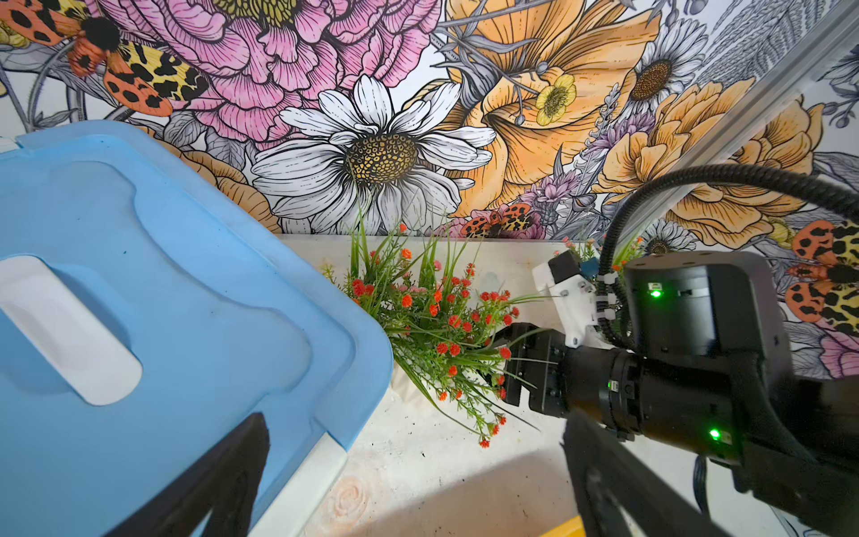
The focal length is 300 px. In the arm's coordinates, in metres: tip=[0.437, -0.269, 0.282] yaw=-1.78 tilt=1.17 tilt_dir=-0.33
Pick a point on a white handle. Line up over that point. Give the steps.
White handle: at (70, 331)
Where the gripper would land: (346, 495)
Gap right in the picture ~ -0.172 m
Gap up in the picture ~ 0.055 m
Picture right, in the arm's axes = (cos(yaw), sin(yaw)) = (cos(-1.78), sin(-1.78)) = (-0.208, -0.978)
Picture up, in the arm's axes = (-sin(yaw), cos(yaw)) = (0.978, -0.208)
Move = gap right * picture right + gap up * picture up = -0.172 * (-0.208, -0.978) + 0.055 * (0.978, -0.208) = (0.090, 0.157) m
Goal = tip + move = (0.437, -0.269) + (0.090, 0.157) = (0.527, -0.112) m
Length of the move = sqrt(0.090**2 + 0.157**2) = 0.181 m
Lined up before the move (within 0.02 m)? 0.181 >= 0.02, so no
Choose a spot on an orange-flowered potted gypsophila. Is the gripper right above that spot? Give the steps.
Orange-flowered potted gypsophila: at (432, 320)
Where the gripper would land: (346, 495)
Gap right in the picture ~ 0.046 m
Gap up in the picture ~ 0.108 m
Picture right, in the arm's axes = (cos(yaw), sin(yaw)) = (cos(-1.78), sin(-1.78)) = (-0.208, -0.978)
Picture up, in the arm's axes = (-sin(yaw), cos(yaw)) = (0.978, -0.208)
Move = gap right * picture right + gap up * picture up = 0.046 * (-0.208, -0.978) + 0.108 * (0.978, -0.208) = (0.096, -0.067) m
Goal = tip + move = (0.437, -0.269) + (0.096, -0.067) = (0.533, -0.336) m
Length of the move = sqrt(0.096**2 + (-0.067)**2) = 0.117 m
Lined up (within 0.02 m)? 0.117 >= 0.02, so no
